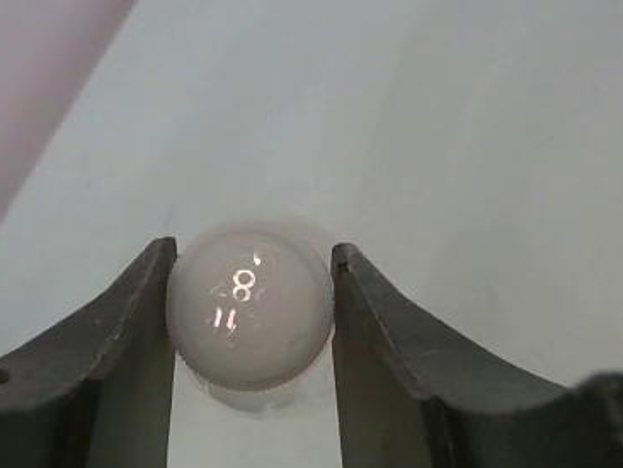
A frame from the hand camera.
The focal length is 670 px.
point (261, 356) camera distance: 4.9 in
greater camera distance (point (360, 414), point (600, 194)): Point (600, 194)
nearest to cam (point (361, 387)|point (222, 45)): Point (361, 387)
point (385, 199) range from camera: 23.4 in
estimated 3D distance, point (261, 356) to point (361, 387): 1.1 in
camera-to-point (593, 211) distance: 20.5 in
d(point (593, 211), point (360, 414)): 18.4 in
